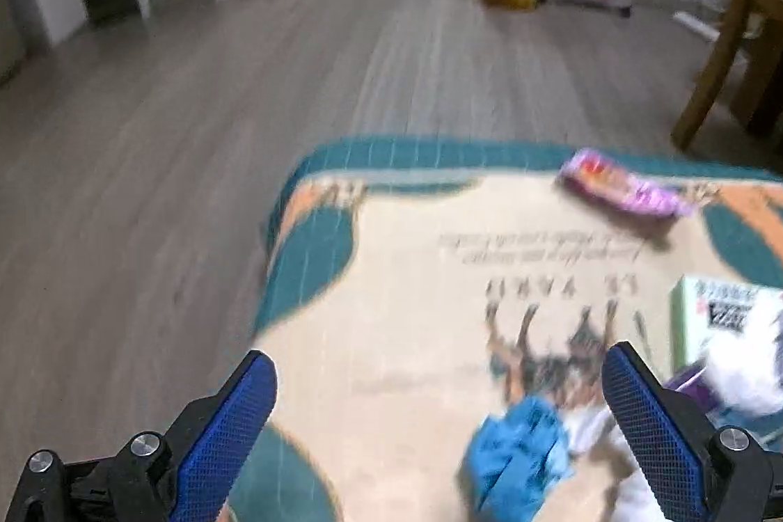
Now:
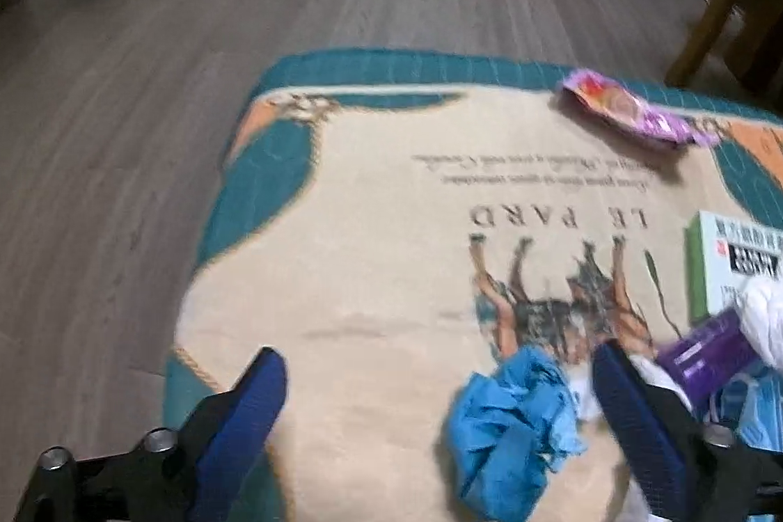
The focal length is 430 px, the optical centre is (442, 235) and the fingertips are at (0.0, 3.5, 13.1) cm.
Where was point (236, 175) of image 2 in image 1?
[287, 252]
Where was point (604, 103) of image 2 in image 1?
[601, 181]
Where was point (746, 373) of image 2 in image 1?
[716, 411]
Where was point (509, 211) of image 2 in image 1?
[519, 282]
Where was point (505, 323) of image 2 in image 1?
[514, 377]
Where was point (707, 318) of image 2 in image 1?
[685, 367]
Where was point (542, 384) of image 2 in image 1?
[542, 424]
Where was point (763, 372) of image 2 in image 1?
[726, 411]
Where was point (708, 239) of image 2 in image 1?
[689, 300]
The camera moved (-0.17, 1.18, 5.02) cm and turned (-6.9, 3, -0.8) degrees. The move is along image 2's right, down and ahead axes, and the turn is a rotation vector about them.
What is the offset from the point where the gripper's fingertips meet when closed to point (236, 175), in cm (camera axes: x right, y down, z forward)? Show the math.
Match in image 1: (287, 252)
Lens distortion: too large to triangulate
Depth ≈ 23.4 cm
Right of the camera ≈ -12.3 cm
Down from the camera ≈ -3.6 cm
Offset = (right, down, depth) - fingertips = (-12.3, -3.6, 23.4) - (0.0, 3.5, 13.1) = (-12.3, -7.1, 10.3) cm
Between the fingers? no
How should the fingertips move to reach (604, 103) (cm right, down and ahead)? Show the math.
Match in image 1: (601, 181)
Lens distortion: too large to triangulate
Depth ≈ 27.9 cm
Right of the camera ≈ 11.5 cm
Down from the camera ≈ -9.4 cm
Offset = (right, down, depth) - fingertips = (11.5, -9.4, 27.9) - (0.0, 3.5, 13.1) = (11.5, -12.9, 14.8) cm
Between the fingers? no
